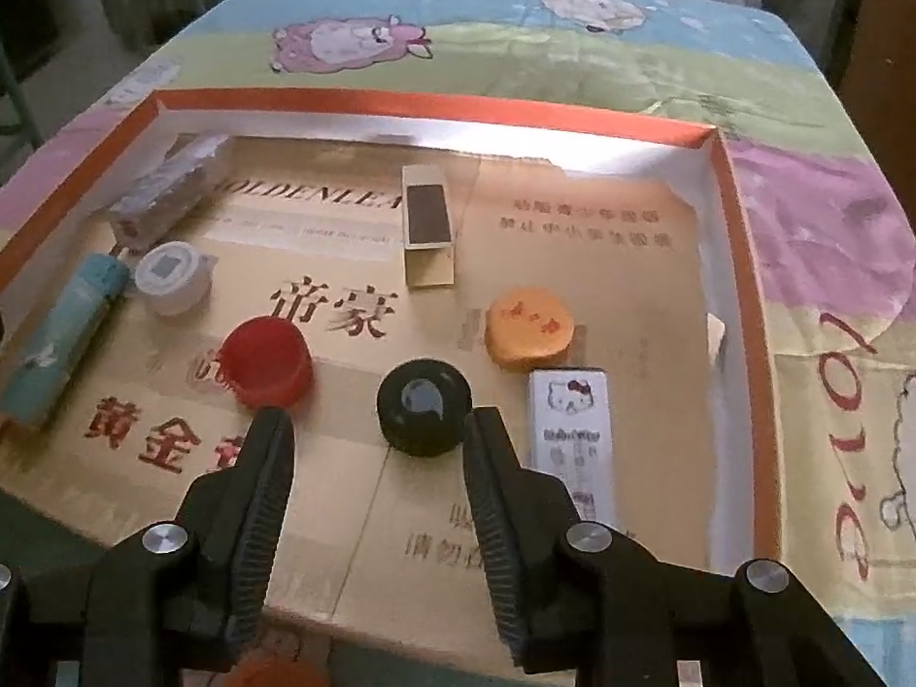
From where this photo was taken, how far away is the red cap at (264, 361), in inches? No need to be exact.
8 in
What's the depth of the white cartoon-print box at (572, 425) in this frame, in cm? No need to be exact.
17 cm
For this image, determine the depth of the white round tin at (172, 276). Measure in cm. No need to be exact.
22 cm
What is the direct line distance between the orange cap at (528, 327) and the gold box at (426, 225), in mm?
55 mm
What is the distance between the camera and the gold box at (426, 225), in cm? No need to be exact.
22 cm
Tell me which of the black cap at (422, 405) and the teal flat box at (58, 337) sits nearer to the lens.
The black cap
